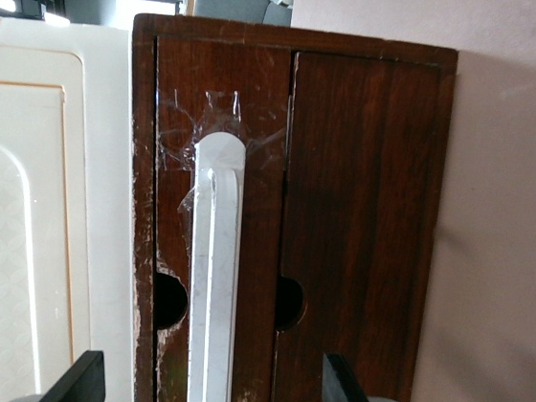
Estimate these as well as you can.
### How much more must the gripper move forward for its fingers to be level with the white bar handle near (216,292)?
5 centimeters

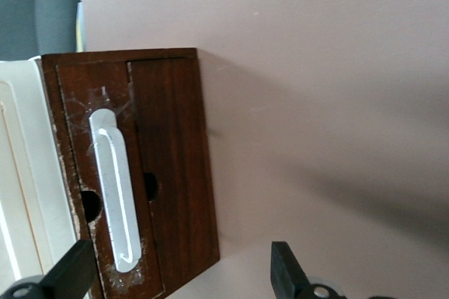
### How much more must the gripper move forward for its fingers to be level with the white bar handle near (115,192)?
19 centimeters

